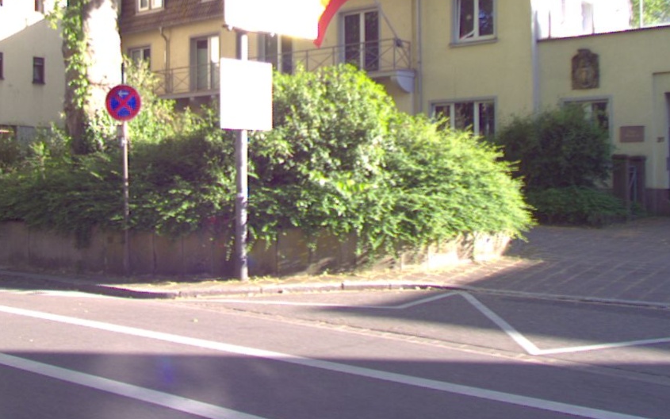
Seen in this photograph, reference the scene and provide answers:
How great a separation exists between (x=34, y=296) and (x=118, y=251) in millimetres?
1597

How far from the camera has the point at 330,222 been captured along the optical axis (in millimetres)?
12320

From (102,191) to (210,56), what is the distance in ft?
59.1

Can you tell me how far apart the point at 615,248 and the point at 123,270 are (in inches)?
383

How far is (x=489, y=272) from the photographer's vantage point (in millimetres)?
13548

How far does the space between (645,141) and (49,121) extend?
21.1m

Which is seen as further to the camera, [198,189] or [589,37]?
[589,37]

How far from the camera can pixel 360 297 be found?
11.8m

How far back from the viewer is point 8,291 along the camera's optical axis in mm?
13080

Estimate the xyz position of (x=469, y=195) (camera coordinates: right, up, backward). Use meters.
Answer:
(2.22, 0.24, -13.86)

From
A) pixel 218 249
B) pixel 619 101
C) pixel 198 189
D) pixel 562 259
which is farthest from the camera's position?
pixel 619 101

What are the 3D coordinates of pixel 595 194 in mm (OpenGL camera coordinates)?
(6295, 411, -20457)

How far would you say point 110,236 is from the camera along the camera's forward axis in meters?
12.7

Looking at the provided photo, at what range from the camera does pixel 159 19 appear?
32.1 m

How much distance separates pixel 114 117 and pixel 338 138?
15.8 feet

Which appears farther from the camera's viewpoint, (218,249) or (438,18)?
(438,18)

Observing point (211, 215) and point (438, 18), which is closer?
point (211, 215)

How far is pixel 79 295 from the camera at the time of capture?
12.1m

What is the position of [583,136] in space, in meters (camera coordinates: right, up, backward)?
(6.13, 1.79, -20.75)

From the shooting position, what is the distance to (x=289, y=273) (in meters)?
12.3

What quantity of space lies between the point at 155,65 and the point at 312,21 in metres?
20.8

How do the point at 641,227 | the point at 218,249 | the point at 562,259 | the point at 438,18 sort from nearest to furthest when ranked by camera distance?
the point at 218,249
the point at 562,259
the point at 641,227
the point at 438,18

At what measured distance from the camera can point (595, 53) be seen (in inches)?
904
